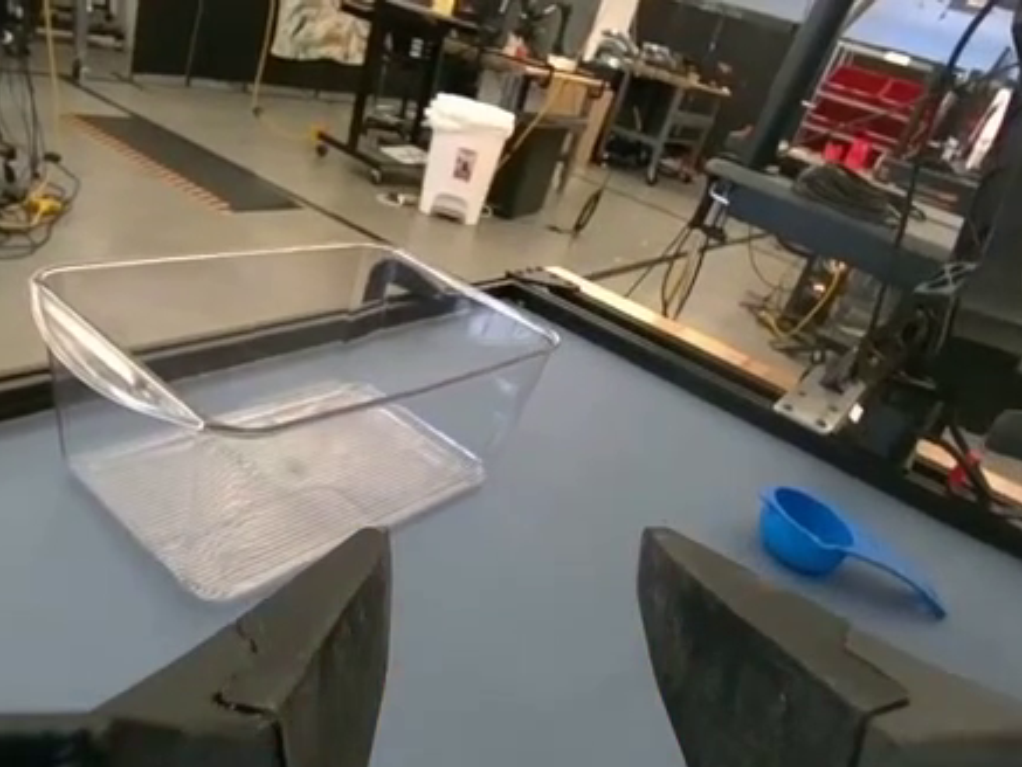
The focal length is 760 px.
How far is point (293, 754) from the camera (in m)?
0.062
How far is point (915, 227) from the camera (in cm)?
106.5
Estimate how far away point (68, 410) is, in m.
0.376
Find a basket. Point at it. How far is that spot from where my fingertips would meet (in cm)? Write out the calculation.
Where the fingertips would meet: at (519, 561), depth ≈ 11.0 cm
Basket: at (293, 384), depth ≈ 52.7 cm
Ahead = object depth - fingertip depth = 52.7 - 11.0 = 41.7 cm
Right of the fingertips ≈ -11.8 cm
Down from the fingertips ≈ -5.0 cm
Total distance = √(ahead² + right² + down²) = √(41.7² + (-11.8)² + (-5.0)²) = 43.6 cm
